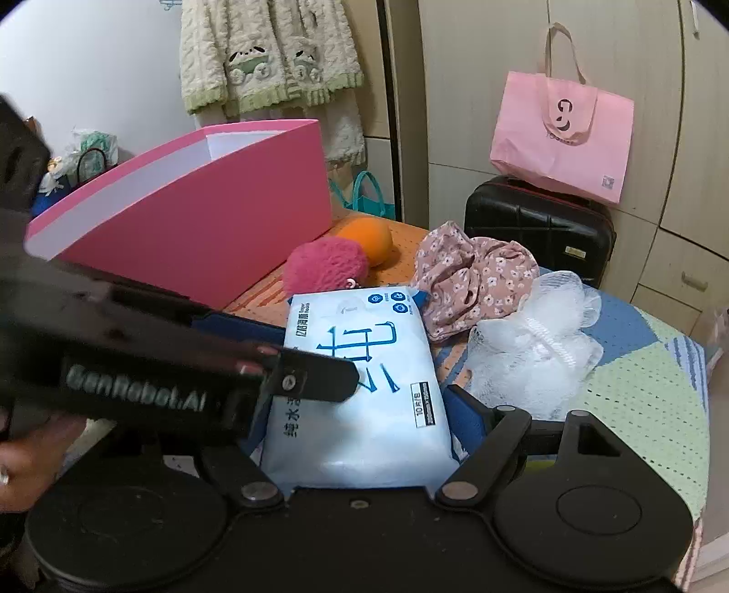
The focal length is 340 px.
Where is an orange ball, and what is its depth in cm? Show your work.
Position in the image: (370, 231)
Edge pixels: (352, 220), (389, 254)
Apparent span = √((389 - 352)² + (254 - 220)²) = 50 px
Actual span ≈ 4.0 cm
Distance from the camera = focal length × actual span / apparent span = 340 × 4.0 / 50 = 27.2 cm
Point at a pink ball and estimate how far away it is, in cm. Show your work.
Position in the image: (322, 264)
Edge pixels: (284, 270), (367, 258)
Apparent span = √((367 - 284)² + (270 - 258)²) = 84 px
Actual span ≈ 5.9 cm
Distance from the camera = focal length × actual span / apparent span = 340 × 5.9 / 84 = 23.9 cm
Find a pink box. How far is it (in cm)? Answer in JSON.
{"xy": [201, 215], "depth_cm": 20.7}
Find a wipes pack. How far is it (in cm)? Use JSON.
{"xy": [388, 435], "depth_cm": 11.7}
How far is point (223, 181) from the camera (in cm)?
21.2
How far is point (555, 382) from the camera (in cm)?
13.3
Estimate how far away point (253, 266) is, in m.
0.266
